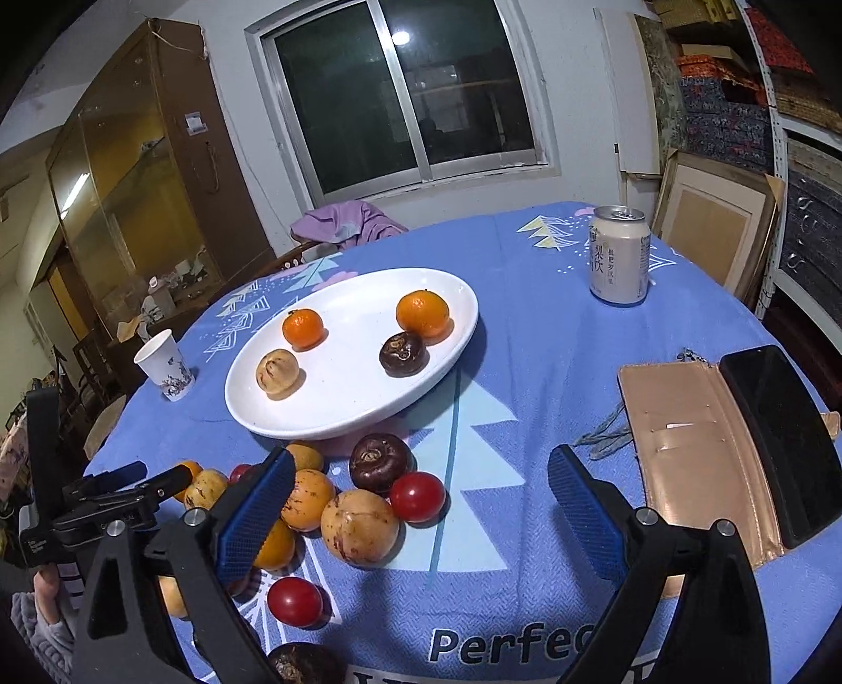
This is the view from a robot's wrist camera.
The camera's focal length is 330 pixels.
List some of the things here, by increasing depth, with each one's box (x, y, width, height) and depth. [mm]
- red cherry tomato: [267, 576, 57, 52], 122 mm
- yellow round fruit: [253, 519, 43, 53], 149 mm
- red cherry tomato: [389, 472, 57, 51], 161 mm
- yellow round fruit: [281, 469, 54, 63], 170 mm
- dark brown water chestnut: [349, 433, 61, 62], 193 mm
- yellow round fruit: [287, 442, 37, 29], 205 mm
- beverage can: [589, 205, 62, 100], 239 mm
- dark brown water chestnut: [379, 331, 49, 46], 257 mm
- white oval plate: [225, 268, 253, 171], 274 mm
- white paper cup: [134, 329, 61, 72], 323 mm
- purple cloth: [291, 200, 116, 51], 1072 mm

